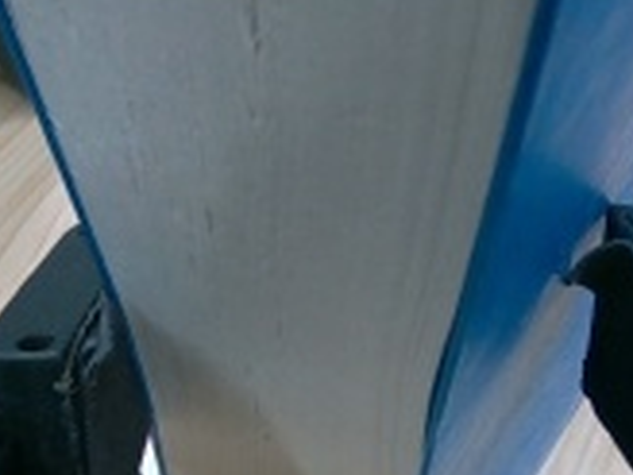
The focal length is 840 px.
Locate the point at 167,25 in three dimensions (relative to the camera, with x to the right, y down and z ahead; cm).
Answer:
(-1.0, -1.4, 5.8)

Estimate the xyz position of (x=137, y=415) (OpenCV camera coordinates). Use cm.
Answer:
(-2.0, 2.0, 9.1)

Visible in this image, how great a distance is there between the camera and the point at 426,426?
0.231 feet

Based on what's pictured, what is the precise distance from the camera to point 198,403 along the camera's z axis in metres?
0.090

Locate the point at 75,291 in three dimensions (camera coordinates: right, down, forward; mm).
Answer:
(-25, 6, 87)

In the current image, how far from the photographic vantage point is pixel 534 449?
15.7 cm

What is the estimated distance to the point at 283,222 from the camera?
6.4 cm

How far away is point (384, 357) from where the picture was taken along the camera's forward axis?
0.223ft

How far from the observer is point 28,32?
0.216 feet

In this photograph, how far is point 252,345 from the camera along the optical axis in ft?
0.252

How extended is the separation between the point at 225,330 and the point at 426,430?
2.1 centimetres

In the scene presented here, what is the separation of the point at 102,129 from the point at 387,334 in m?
0.028

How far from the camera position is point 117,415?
3.39 inches

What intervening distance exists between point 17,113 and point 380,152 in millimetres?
239

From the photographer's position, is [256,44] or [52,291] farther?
[52,291]

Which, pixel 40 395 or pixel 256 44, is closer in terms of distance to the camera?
pixel 256 44

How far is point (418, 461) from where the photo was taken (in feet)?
0.244

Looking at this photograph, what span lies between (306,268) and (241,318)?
0.012 meters
